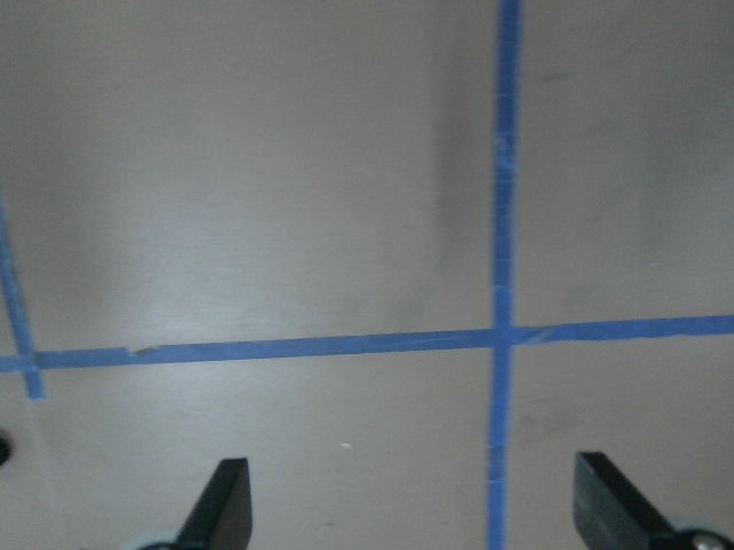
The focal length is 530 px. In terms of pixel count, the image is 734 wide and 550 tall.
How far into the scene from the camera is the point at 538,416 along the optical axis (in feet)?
0.944

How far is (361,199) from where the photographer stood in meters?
0.257

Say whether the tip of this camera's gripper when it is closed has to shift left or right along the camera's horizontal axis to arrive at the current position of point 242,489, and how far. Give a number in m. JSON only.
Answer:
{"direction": "left", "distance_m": 0.044}

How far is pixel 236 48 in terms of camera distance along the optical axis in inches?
9.39

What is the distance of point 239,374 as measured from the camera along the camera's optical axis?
284mm

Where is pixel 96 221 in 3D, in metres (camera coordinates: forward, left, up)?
(0.263, 0.134, 0.026)

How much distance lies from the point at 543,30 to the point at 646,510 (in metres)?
0.199

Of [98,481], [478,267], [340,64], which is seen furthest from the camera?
[98,481]

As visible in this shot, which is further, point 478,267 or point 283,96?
point 478,267

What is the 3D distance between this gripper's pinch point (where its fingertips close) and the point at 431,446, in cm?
14.1

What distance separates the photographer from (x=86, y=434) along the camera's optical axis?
297mm

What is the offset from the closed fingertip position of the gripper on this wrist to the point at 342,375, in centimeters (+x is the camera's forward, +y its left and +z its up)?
(12.3, 2.6, 0.4)

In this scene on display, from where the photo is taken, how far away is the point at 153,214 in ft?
0.856

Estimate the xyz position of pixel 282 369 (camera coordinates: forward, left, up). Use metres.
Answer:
(0.283, 0.046, -0.050)

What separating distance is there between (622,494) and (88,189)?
25.4 cm

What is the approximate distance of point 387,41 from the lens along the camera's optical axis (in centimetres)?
23.6

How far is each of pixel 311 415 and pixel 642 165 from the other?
20.9 cm

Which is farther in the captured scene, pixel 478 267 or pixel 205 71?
pixel 478 267

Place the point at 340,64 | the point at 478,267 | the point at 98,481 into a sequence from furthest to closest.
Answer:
the point at 98,481 → the point at 478,267 → the point at 340,64

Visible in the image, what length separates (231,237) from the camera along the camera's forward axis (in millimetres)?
263

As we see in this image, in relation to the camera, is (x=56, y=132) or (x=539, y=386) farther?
(x=539, y=386)

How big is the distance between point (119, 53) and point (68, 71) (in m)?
0.026

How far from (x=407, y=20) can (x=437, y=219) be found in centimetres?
9.0

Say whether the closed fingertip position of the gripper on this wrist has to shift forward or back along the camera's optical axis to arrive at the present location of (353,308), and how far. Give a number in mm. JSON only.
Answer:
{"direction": "forward", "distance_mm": 112}

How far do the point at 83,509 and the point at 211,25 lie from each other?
0.911 feet

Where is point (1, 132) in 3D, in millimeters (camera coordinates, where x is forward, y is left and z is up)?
(251, 174, 68)

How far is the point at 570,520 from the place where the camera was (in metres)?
0.307
